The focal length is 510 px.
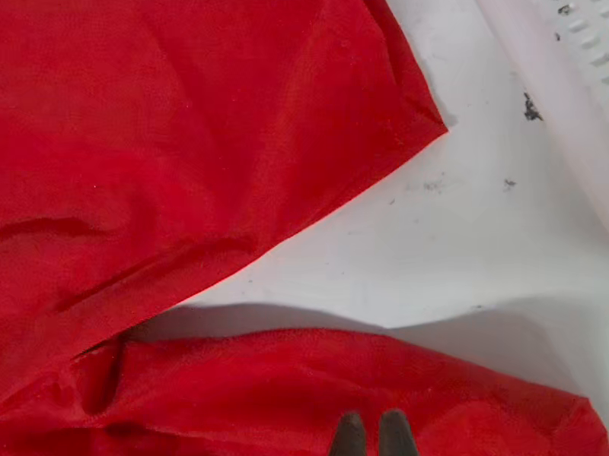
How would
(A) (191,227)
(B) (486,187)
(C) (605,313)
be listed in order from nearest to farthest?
(C) (605,313)
(B) (486,187)
(A) (191,227)

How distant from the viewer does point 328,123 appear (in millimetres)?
237

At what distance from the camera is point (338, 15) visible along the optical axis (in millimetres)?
240

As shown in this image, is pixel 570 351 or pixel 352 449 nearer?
pixel 352 449

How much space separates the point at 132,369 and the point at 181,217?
62 millimetres

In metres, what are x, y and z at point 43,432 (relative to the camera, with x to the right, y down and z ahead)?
(-0.105, 0.076, 0.243)

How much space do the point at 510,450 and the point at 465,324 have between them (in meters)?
0.05

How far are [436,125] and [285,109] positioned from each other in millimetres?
71

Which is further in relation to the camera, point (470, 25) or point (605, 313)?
point (470, 25)

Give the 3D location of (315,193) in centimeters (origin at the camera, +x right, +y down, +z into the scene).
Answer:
(0.7, -1.6, 23.4)

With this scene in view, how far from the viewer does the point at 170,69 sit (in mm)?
261

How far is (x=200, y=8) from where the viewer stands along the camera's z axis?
0.860ft

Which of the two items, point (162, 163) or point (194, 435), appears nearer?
point (194, 435)

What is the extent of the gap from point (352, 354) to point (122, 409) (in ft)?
0.32

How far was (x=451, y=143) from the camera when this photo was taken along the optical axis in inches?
9.11

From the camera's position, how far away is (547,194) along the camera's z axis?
0.707 ft

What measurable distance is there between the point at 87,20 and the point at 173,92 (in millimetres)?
66

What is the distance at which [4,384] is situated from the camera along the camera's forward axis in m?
0.24

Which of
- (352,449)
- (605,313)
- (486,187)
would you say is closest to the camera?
(352,449)

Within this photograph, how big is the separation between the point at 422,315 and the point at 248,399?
0.08m

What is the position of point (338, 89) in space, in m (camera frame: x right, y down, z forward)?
(0.017, -0.063, 0.237)

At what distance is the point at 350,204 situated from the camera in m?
0.24

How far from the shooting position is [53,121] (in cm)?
26.8
